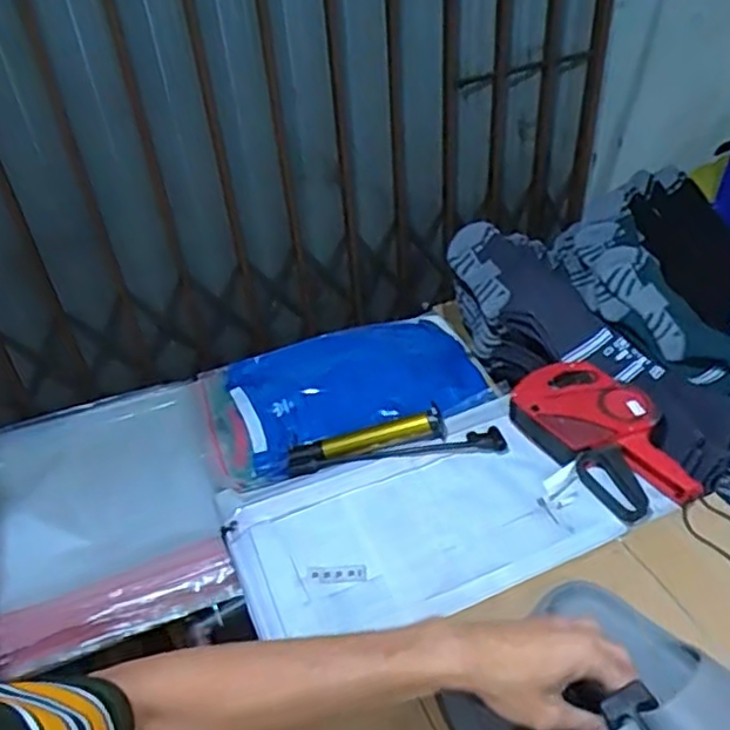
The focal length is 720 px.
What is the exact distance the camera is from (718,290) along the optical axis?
1157 millimetres

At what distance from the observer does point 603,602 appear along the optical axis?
63.2cm

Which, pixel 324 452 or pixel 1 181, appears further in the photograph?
pixel 1 181

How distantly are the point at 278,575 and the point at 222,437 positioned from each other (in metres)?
0.28

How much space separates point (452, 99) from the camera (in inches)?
79.06

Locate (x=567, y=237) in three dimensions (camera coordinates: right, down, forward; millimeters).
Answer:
(324, -204, 1146)

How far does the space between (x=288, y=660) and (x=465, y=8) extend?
1.85 m

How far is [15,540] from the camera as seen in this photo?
0.88m

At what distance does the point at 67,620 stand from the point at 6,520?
18.2 cm

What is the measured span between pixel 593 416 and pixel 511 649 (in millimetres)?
375

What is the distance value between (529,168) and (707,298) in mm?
1153

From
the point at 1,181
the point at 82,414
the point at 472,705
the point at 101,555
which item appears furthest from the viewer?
the point at 1,181

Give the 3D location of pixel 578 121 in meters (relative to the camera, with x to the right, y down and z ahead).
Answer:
(0.625, -0.714, 2.101)

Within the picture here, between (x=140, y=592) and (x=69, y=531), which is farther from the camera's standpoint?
(x=69, y=531)

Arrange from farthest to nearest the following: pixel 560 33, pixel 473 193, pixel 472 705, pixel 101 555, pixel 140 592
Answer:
pixel 473 193 > pixel 560 33 > pixel 101 555 > pixel 140 592 > pixel 472 705

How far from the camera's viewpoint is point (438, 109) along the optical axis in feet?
6.92

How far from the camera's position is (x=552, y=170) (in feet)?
7.20

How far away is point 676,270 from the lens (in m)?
1.15

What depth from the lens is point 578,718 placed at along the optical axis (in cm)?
52.5

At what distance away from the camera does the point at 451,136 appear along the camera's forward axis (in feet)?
6.93

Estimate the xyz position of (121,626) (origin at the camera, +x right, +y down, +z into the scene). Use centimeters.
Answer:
(-26.8, 28.8, 78.9)

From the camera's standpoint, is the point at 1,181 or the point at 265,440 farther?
the point at 1,181

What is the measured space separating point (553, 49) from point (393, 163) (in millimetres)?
534
